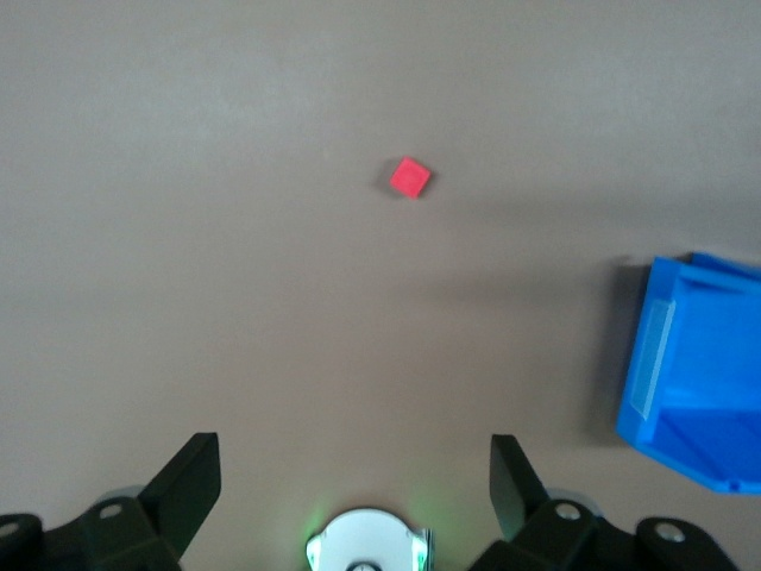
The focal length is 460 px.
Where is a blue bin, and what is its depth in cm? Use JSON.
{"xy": [691, 405], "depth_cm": 61.8}
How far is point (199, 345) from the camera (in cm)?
62.4
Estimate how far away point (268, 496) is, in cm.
69.3
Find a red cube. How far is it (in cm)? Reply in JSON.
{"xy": [410, 175], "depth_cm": 52.9}
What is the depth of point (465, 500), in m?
0.687
